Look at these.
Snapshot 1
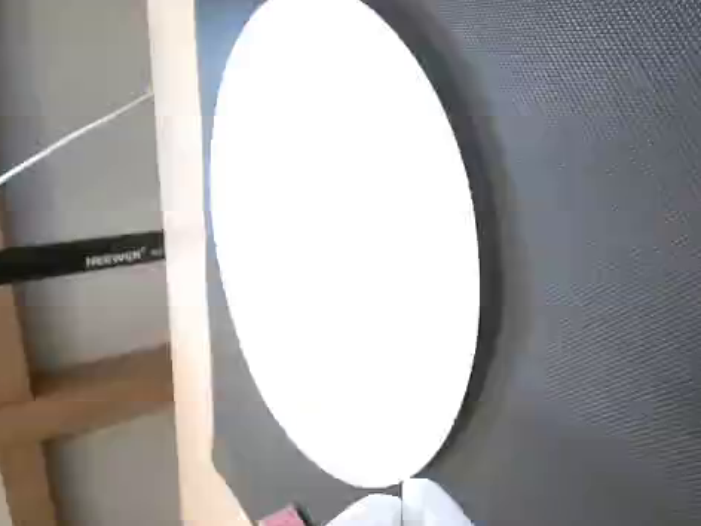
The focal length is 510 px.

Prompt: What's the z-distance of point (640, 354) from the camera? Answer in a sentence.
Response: The estimated depth of point (640, 354) from the camera is 116 mm.

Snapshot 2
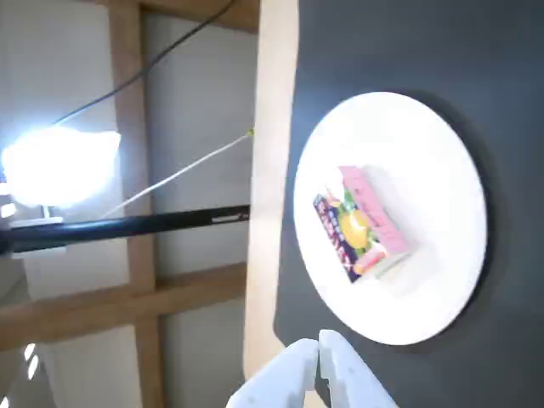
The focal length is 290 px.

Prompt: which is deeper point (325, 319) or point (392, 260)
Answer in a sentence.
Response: Comparing point (325, 319) with point (392, 260), the object at greater depth is point (325, 319).

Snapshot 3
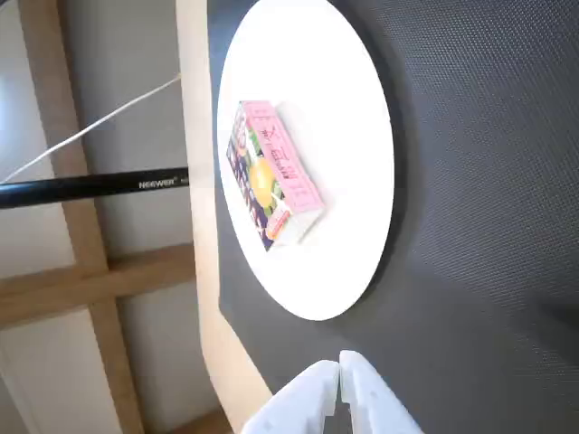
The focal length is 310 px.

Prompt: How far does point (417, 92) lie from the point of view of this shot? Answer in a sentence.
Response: The estimated depth of point (417, 92) from the camera is 110 mm.

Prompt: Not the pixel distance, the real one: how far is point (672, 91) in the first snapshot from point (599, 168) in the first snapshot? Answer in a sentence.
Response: As the crow flies, point (672, 91) in the first snapshot to point (599, 168) in the first snapshot is 18 mm.

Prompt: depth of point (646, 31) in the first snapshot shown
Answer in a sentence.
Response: Seen from the camera, point (646, 31) in the first snapshot shown lies at a depth of 106 mm.

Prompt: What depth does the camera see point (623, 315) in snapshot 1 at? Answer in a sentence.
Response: The estimated depth of point (623, 315) in snapshot 1 from the camera is 117 mm.

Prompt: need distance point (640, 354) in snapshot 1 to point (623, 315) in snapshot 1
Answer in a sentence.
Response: Between point (640, 354) in snapshot 1 and point (623, 315) in snapshot 1, the distance is 9 mm.

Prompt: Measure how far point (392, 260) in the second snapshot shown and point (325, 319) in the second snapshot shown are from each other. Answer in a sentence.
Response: The real-world distance between point (392, 260) in the second snapshot shown and point (325, 319) in the second snapshot shown is approximately 128 mm.

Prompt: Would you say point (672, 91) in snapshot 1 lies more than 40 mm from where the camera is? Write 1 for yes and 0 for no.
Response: 1

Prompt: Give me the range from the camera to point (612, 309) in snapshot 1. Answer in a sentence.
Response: The distance from the camera to point (612, 309) in snapshot 1 is 118 mm.

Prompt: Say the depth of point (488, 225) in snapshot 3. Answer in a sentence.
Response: Point (488, 225) in snapshot 3 has a depth from the camera of 103 mm.

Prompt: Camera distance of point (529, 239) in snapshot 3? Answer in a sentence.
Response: The photo places point (529, 239) in snapshot 3 at a depth of 94 mm.

